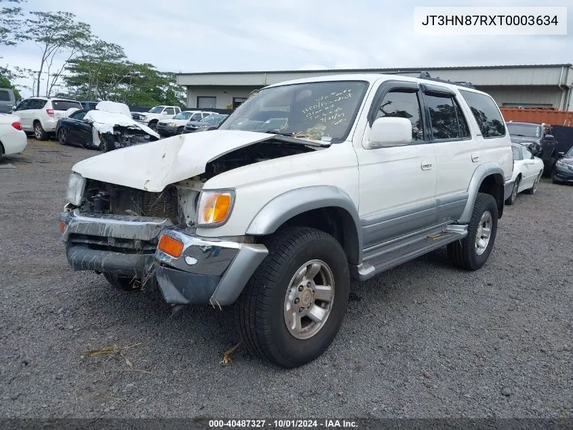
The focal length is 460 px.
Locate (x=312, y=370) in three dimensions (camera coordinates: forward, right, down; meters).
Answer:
(2.96, 0.17, 1.00)

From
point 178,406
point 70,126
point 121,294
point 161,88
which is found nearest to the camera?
point 178,406

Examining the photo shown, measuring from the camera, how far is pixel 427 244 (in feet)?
13.5

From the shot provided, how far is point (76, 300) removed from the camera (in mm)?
3801

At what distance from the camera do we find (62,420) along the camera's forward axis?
2.36 metres

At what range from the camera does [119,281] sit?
12.5 feet

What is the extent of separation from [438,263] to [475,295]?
95cm

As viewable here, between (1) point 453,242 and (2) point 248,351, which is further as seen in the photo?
(1) point 453,242

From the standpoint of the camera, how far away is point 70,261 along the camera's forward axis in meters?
3.03

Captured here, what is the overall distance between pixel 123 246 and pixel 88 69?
1876 inches

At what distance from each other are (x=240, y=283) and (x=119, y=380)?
958 mm

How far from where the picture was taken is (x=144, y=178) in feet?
9.34

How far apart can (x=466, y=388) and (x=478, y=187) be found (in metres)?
2.54

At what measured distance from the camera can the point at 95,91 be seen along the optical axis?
47531mm

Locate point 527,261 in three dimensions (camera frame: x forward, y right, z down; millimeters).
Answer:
(5586, 2923, 560)

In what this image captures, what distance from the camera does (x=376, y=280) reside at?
465cm

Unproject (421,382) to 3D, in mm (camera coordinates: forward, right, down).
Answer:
(2867, 841, 1040)

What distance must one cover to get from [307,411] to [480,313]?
2.11 m

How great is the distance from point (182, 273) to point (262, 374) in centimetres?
86

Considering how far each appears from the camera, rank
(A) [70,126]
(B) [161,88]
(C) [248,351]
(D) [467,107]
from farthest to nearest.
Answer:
(B) [161,88]
(A) [70,126]
(D) [467,107]
(C) [248,351]

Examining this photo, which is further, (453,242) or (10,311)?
(453,242)

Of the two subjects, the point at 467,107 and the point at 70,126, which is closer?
the point at 467,107

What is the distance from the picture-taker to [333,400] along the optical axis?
265cm
